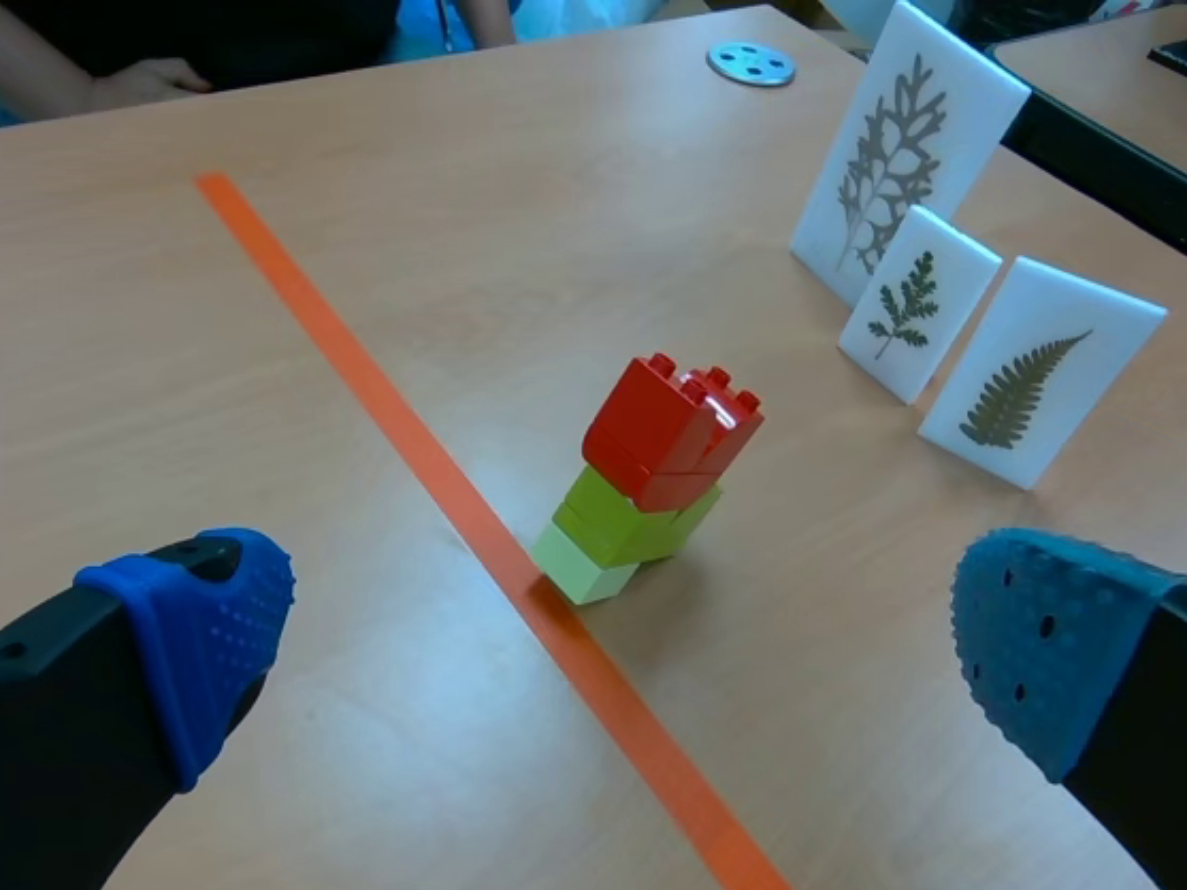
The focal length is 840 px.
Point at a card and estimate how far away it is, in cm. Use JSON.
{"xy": [1058, 335], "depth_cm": 38.2}
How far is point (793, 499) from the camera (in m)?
0.407
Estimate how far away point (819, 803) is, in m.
0.313
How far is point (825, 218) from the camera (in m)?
0.515
